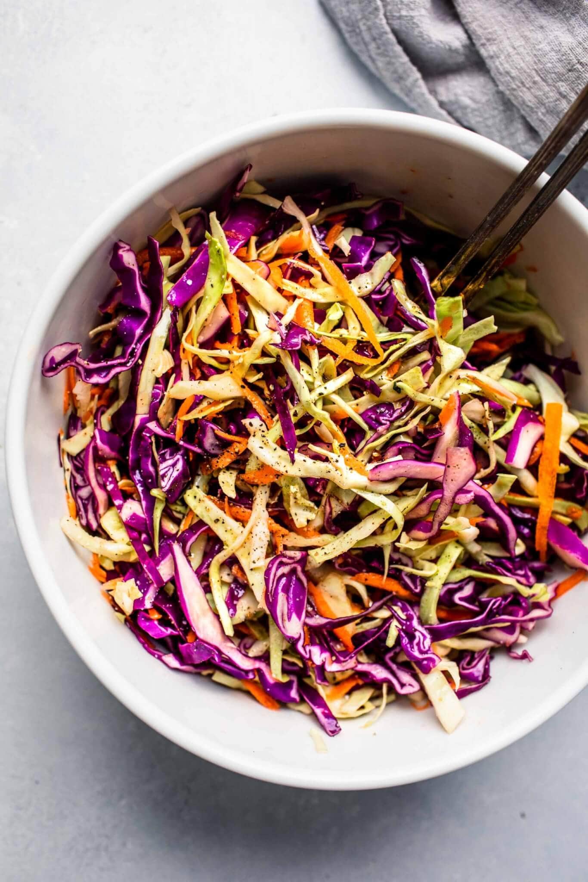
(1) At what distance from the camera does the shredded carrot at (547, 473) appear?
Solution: ~34.7 cm.
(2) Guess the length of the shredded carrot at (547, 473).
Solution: ~5.3 cm.
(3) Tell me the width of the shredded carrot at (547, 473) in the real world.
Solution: ~0.6 cm.
